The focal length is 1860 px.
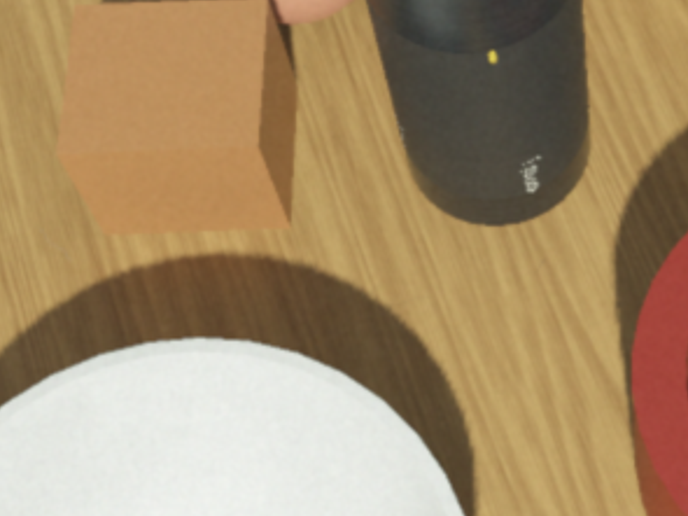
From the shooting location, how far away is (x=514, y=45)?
0.387 m

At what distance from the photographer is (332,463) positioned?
1.378 ft

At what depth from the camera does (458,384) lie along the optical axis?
445mm

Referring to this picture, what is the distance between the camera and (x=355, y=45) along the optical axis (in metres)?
0.490

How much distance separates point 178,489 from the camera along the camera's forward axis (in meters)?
0.434

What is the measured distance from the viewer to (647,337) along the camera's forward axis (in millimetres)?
391
